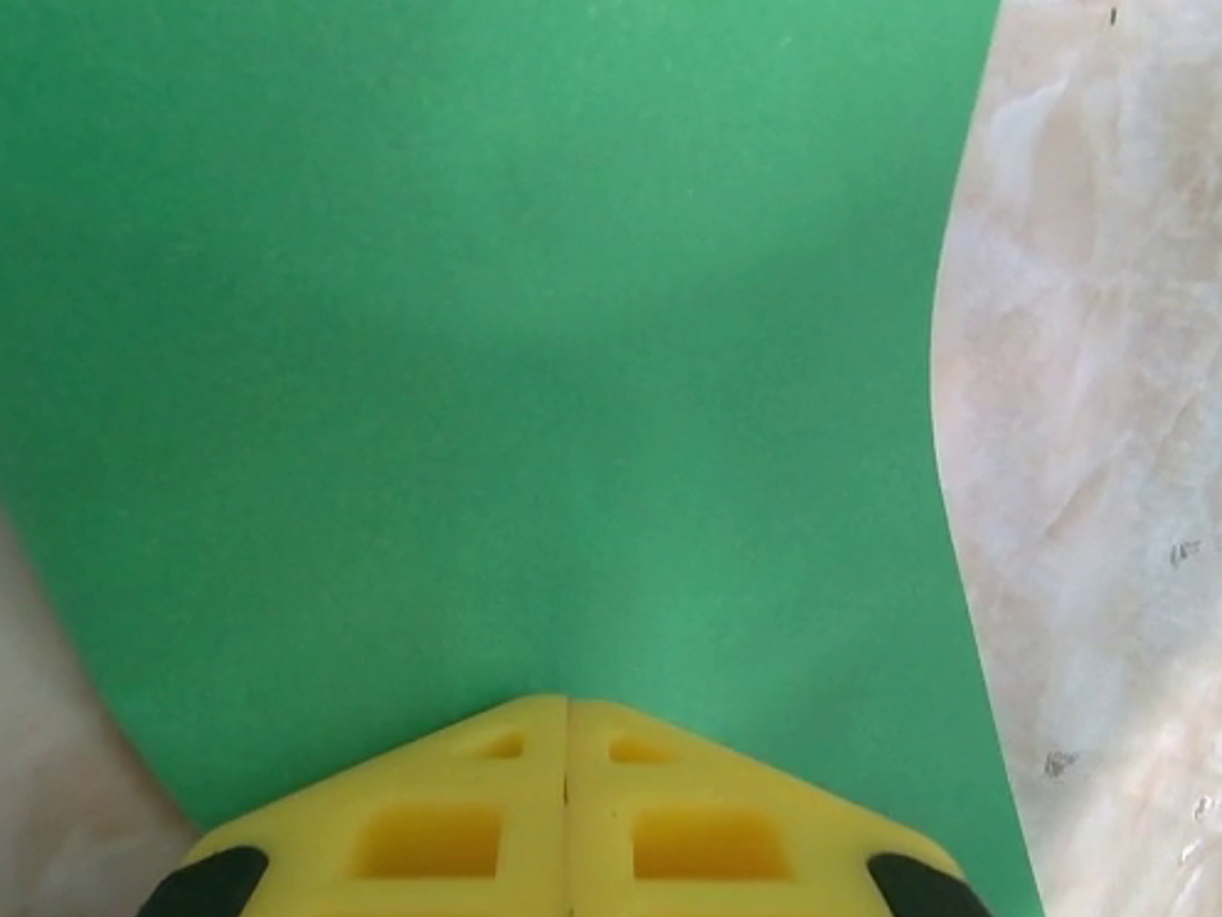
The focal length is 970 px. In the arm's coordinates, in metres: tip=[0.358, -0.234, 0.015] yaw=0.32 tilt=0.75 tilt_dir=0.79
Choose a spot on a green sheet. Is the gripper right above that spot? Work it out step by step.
Green sheet: at (407, 262)
Spot straight below the gripper: (554, 742)
Error right in the image ≈ -0.016 m
Error up in the image ≈ 0.047 m
Image right, in the arm's axes = (cos(yaw), sin(yaw)) = (cos(0.32), sin(0.32)) = (0.949, 0.315)
Image up, in the arm's axes = (-sin(yaw), cos(yaw)) = (-0.315, 0.949)
Move = error right * image right + error up * image up = -0.016 * (0.949, 0.315) + 0.047 * (-0.315, 0.949) = (-0.030, 0.040) m
Target = tip + move = (0.358, -0.234) + (-0.030, 0.040) = (0.328, -0.194) m
Length of the move = sqrt((-0.030)^2 + 0.040^2) = 0.050 m
Lined up (within 0.02 m)? 0.050 >= 0.02, so no
